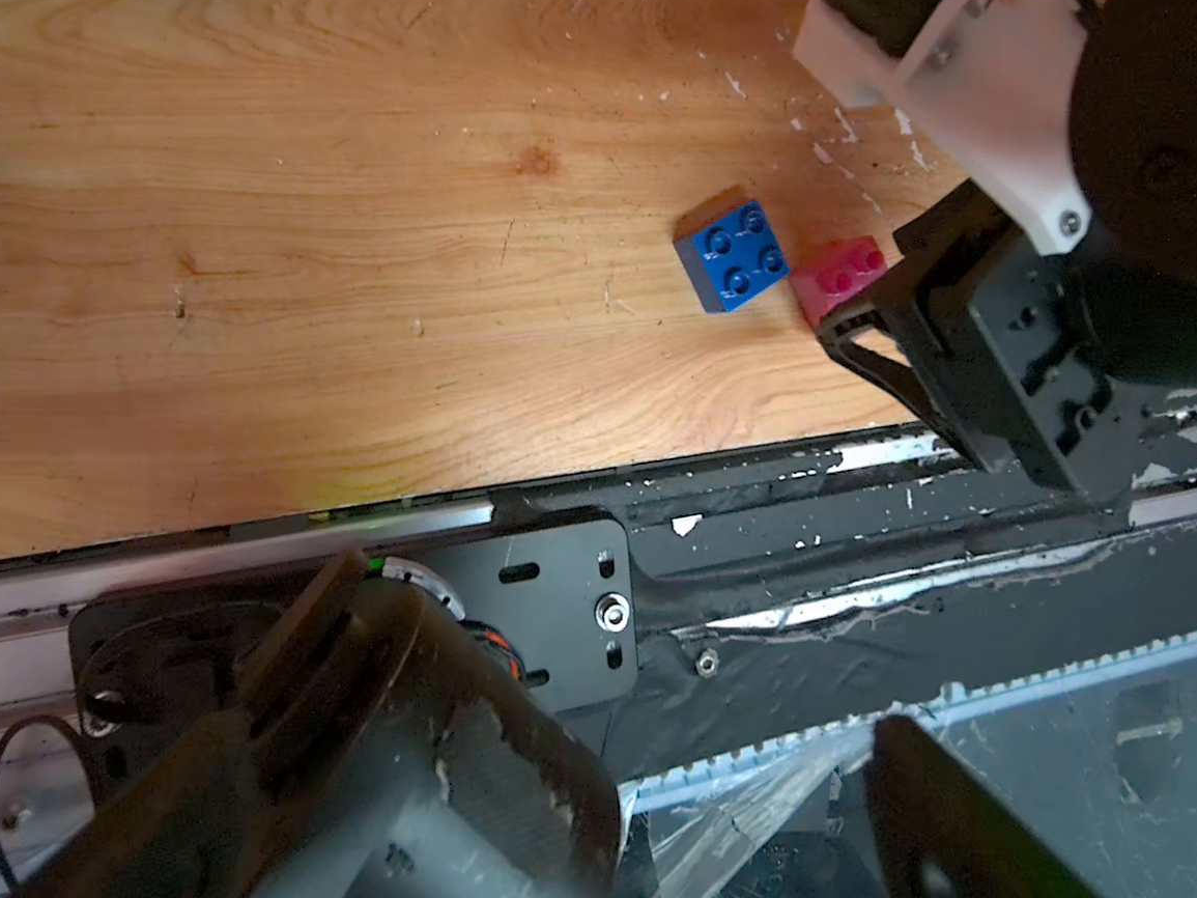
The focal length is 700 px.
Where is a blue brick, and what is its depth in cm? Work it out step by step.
Position in the image: (731, 256)
Opposite edges: (692, 280), (775, 238)
Size in the image = √((775 − 692)² + (280 − 238)²) = 93 px
True size ≈ 3.6 cm
Depth = focal length × true size / size in the image = 700 × 3.6 / 93 = 27.1 cm
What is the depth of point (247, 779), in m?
0.14
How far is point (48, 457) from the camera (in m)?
0.24
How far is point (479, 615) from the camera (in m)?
0.27
